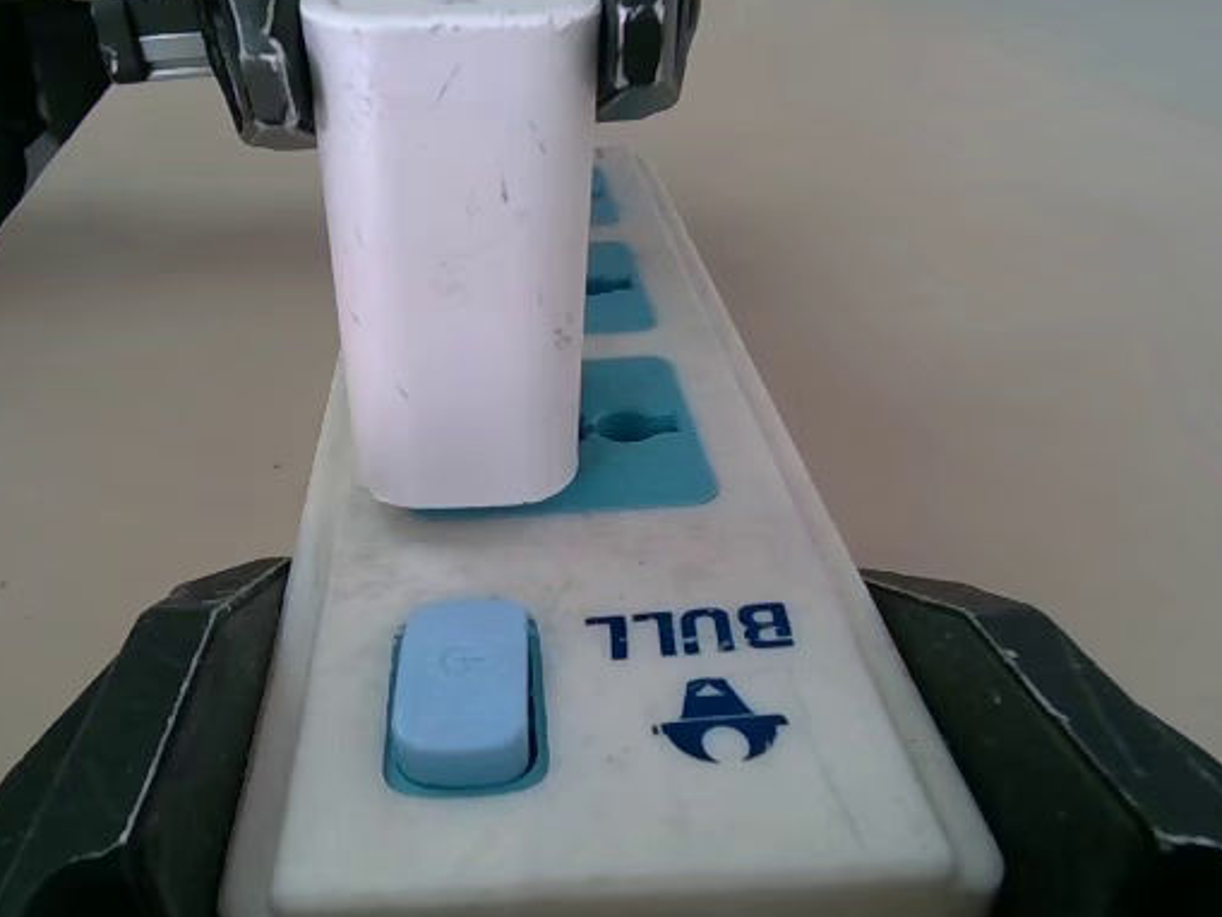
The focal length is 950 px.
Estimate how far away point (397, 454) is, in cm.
8.7
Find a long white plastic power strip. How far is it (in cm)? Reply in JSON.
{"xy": [673, 649], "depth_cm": 7.9}
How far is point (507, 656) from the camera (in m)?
0.076
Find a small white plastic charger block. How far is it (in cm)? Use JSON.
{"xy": [452, 217], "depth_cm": 7.4}
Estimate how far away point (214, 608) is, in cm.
7.9
